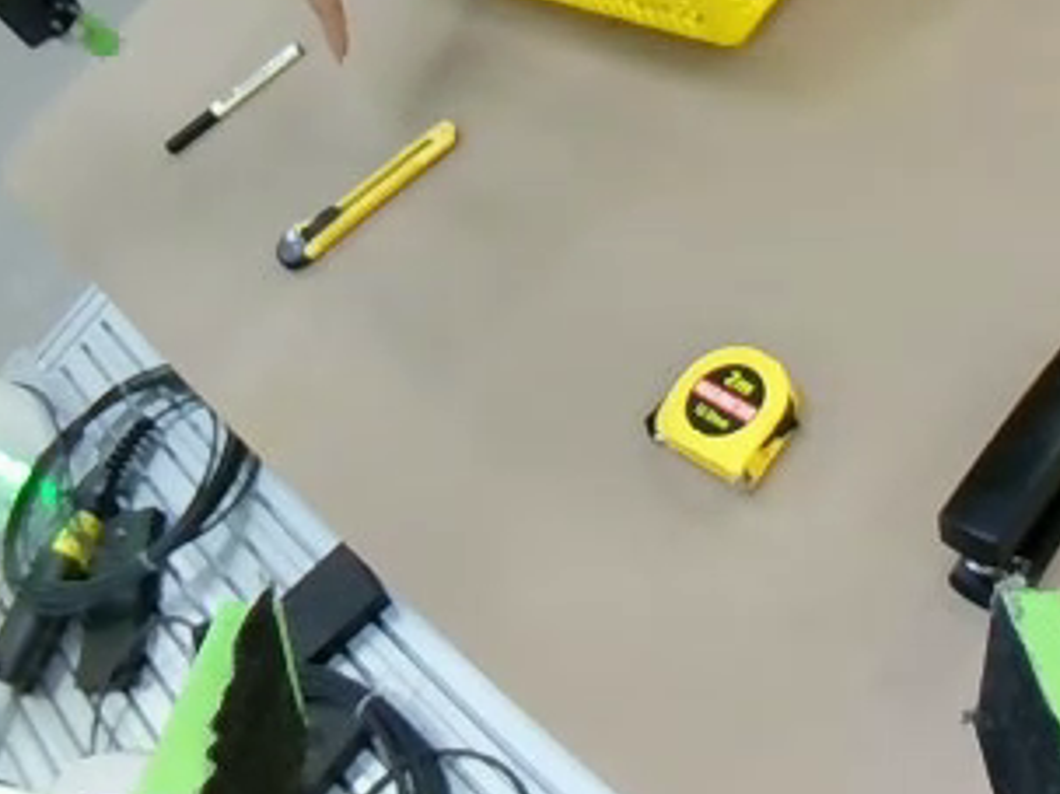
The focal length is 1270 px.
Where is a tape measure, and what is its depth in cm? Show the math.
Location: (729, 414)
Opposite edges: (696, 462), (768, 355)
Apparent span = sqrt((768 - 696)^2 + (462 - 355)^2) = 129 px
Real span: about 6.0 cm
Distance from the camera = focal length * real span / apparent span = 1270 * 6.0 / 129 = 59.1 cm
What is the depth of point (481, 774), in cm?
69.5
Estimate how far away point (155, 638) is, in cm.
87.4
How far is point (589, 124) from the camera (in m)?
0.767
